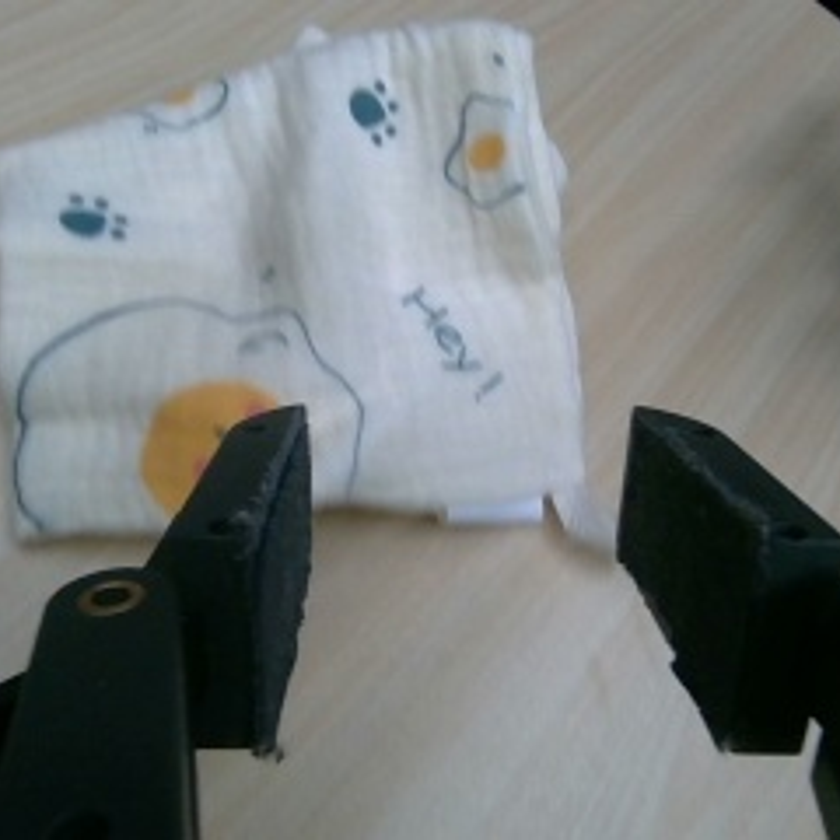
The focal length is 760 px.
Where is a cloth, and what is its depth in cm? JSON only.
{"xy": [274, 239], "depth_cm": 19.0}
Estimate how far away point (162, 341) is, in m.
0.182
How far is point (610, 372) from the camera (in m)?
0.230
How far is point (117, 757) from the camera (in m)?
0.051
